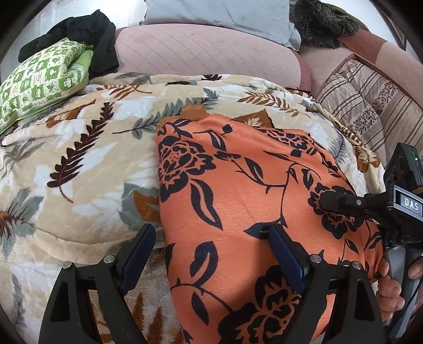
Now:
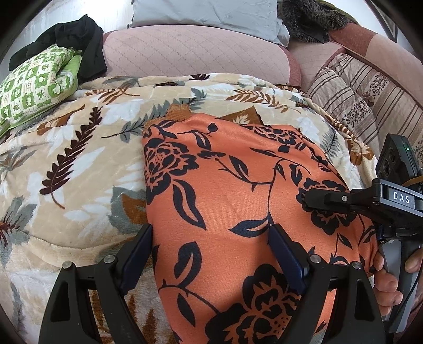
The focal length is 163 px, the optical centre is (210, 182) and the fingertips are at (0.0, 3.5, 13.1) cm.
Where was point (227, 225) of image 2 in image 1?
[242, 226]
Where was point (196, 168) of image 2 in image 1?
[213, 169]
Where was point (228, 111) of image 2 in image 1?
[240, 113]
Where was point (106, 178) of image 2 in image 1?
[117, 174]
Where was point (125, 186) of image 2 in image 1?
[137, 183]
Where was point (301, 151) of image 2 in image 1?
[312, 156]
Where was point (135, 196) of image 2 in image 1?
[147, 193]
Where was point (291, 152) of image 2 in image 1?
[303, 156]
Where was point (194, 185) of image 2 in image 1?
[212, 186]
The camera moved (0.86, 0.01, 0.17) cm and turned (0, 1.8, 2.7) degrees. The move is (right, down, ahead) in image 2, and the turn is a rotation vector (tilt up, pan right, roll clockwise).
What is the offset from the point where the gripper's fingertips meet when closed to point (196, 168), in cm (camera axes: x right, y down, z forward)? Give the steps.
In image 1: (213, 169)
Lens distortion: small
With the camera's turn undone = (213, 169) rotated by (0, -1.8, -2.7) degrees = (207, 169)
Shift in x = 207 - 196 = 11 px
Pixels from centre = 207 - 210 = -3 px
Depth = (focal length * move right - pixels from centre * move ahead) / shift = (163 * 0.86 - (-3) * 0.17) / 11 = (140.18 - (-0.51)) / 11 = 140.69 / 11 = 12.8 cm
Right of the camera = (x - centre x) * depth / focal length = (196 - 210) * 12.8 / 163 = -1.1 cm
Down from the camera = (y - centre y) * depth / focal length = (168 - 182) * 12.8 / 163 = -1.1 cm
From the fingertips = (right, down, depth) - fingertips = (-1.1, -1.1, 12.8) - (0.0, 3.5, 13.1) = (-1.1, -4.6, -0.3) cm
Between the fingers? no
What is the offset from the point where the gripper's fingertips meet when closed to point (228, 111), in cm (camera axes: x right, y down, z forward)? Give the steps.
In image 1: (240, 113)
Lens distortion: small
With the camera's turn undone = (240, 113) rotated by (0, -1.8, -2.7) degrees = (231, 112)
Shift in x = 231 - 228 = 3 px, too small to triangulate
Depth by eye ~ 30.5 cm
Right of the camera ~ 3.6 cm
Down from the camera ~ -14.2 cm
From the fingertips = (right, down, depth) - fingertips = (3.6, -14.2, 30.5) - (0.0, 3.5, 13.1) = (3.6, -17.7, 17.4) cm
Between the fingers? no
